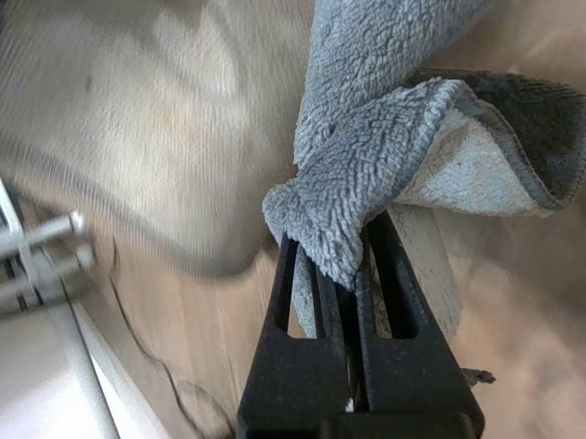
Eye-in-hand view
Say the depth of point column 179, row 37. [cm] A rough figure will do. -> About 24 cm.
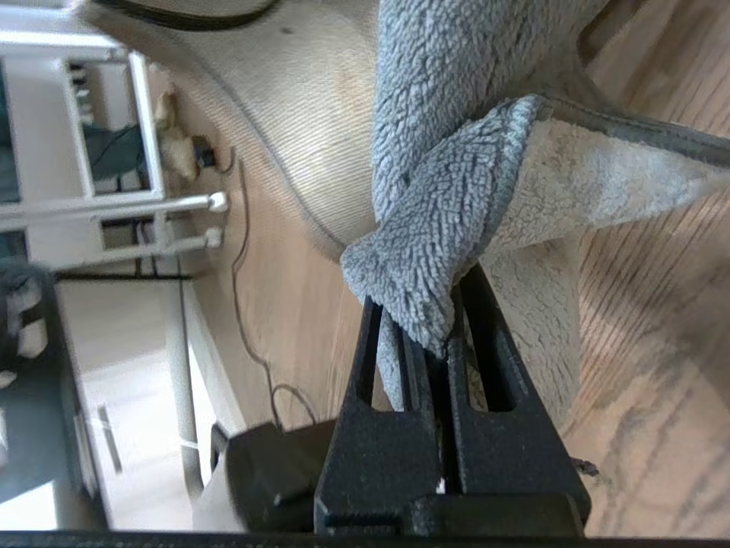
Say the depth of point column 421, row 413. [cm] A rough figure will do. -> About 8 cm.
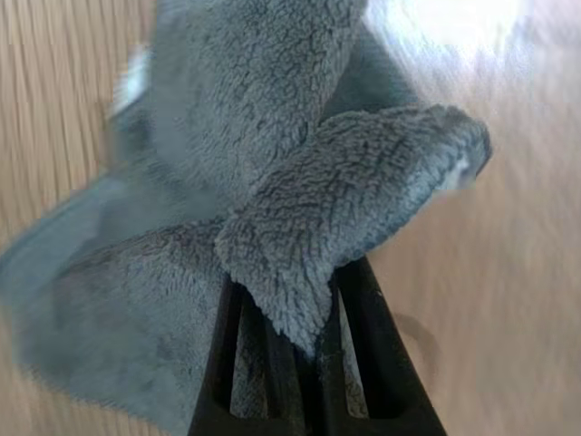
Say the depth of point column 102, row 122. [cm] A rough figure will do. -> About 20 cm.
